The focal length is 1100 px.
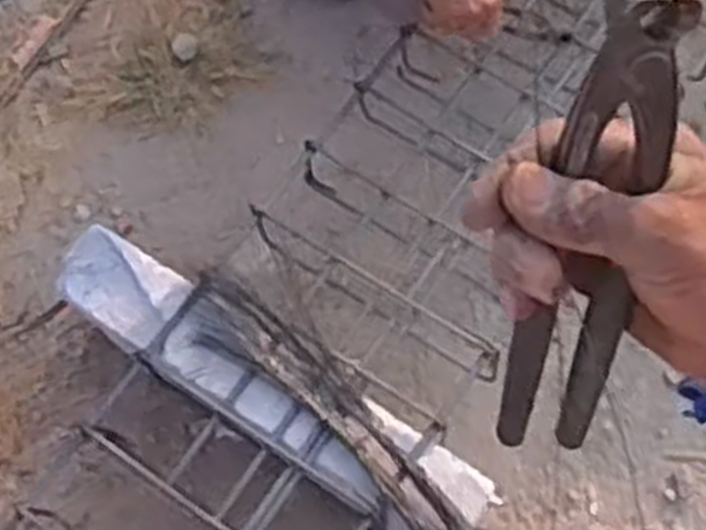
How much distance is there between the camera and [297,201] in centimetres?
157.4

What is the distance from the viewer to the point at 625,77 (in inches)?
13.45

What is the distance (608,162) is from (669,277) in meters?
0.045

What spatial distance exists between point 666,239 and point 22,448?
124.0 cm

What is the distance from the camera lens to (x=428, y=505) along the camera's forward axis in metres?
1.208

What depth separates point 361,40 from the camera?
1676mm

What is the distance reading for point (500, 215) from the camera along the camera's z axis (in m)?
0.372

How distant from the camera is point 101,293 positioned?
4.402 feet

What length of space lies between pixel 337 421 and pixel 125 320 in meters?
0.293

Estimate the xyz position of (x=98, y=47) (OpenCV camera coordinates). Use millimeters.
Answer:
(-389, -332, 1680)

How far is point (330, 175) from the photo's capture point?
1.498 metres

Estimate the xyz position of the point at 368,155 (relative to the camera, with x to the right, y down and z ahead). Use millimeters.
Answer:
(20, -145, 1468)

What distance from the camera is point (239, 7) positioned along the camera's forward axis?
1.695 m

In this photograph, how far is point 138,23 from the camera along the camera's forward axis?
1.688 meters

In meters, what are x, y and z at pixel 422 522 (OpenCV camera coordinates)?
(0.076, 0.282, 1.201)
